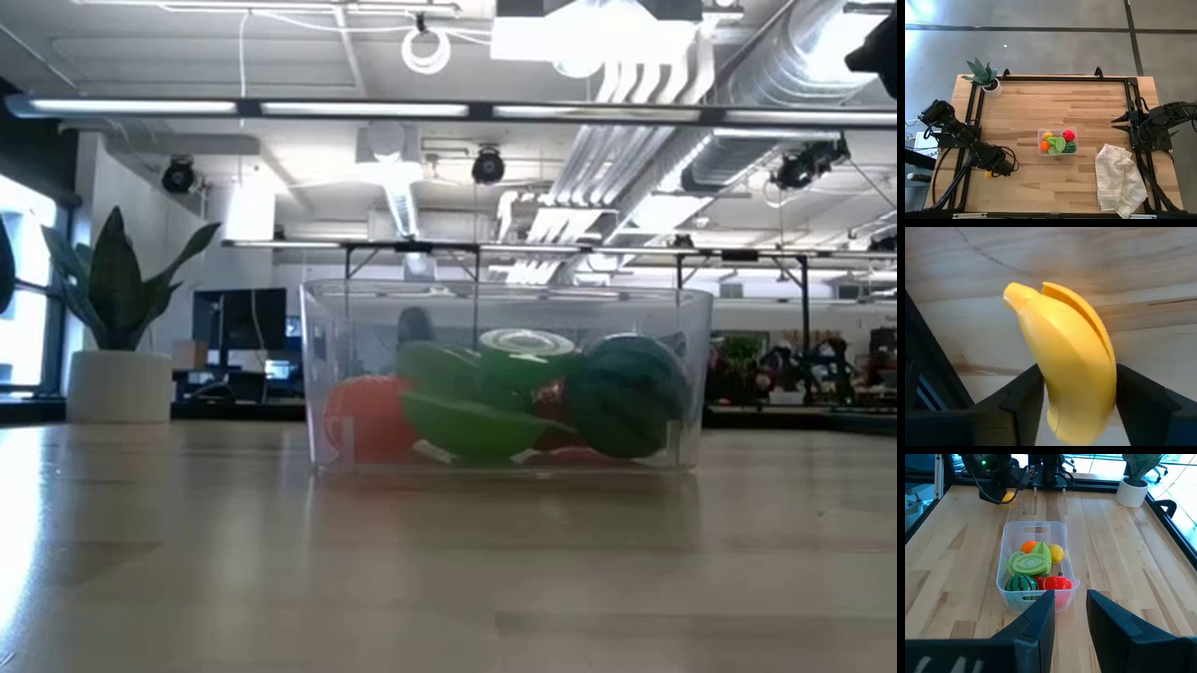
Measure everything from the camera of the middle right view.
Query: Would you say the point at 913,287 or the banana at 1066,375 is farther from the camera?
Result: The point at 913,287.
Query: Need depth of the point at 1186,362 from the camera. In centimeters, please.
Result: Roughly 9.0 cm.
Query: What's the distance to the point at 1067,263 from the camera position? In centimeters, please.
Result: Roughly 8.5 cm.
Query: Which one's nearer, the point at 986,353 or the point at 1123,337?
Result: The point at 1123,337.
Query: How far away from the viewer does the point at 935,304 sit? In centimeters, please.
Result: Roughly 12.3 cm.
